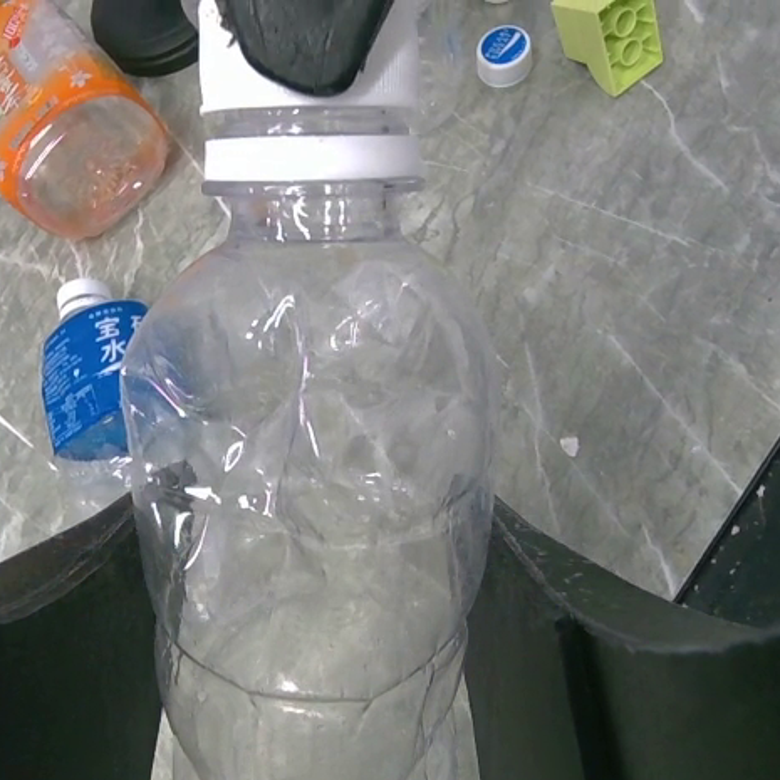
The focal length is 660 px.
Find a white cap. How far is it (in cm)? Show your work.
Location: (83, 292)
Opposite edges: (58, 303), (104, 284)
Size in the image = sqrt((104 - 58)^2 + (303 - 284)^2) = 50 px
True size: about 2.7 cm
Distance = focal length * true size / size in the image = 660 * 2.7 / 50 = 35.6 cm
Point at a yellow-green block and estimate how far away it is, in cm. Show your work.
Location: (609, 34)
Opposite edges: (564, 48), (661, 48)
Size in the image = 661 - 564 = 97 px
True size: about 4.9 cm
Distance = focal length * true size / size in the image = 660 * 4.9 / 97 = 33.3 cm
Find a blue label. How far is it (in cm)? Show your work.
Location: (88, 344)
Opposite edges: (76, 458), (98, 305)
Size in the image = sqrt((98 - 76)^2 + (458 - 305)^2) = 155 px
True size: about 8.1 cm
Distance = focal length * true size / size in the image = 660 * 8.1 / 155 = 34.5 cm
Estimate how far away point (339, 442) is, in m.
0.086
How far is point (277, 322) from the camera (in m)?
0.088
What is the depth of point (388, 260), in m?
0.090
